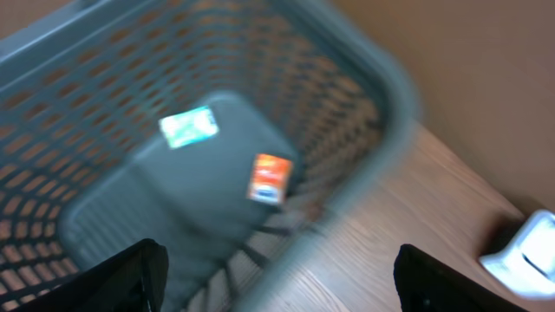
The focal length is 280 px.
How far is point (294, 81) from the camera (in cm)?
37.4
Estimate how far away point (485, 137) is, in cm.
52.3
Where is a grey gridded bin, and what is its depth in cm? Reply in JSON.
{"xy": [307, 94], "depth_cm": 37.1}
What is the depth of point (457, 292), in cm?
6.4
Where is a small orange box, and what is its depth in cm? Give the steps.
Position in the image: (272, 168)
Edges: (264, 202), (275, 157)
Size in pixels = √((275 − 264)² + (202 − 157)²) = 46 px
True size ≈ 7.6 cm
Distance = focal length × true size / size in pixels = 280 × 7.6 / 46 = 46.3 cm
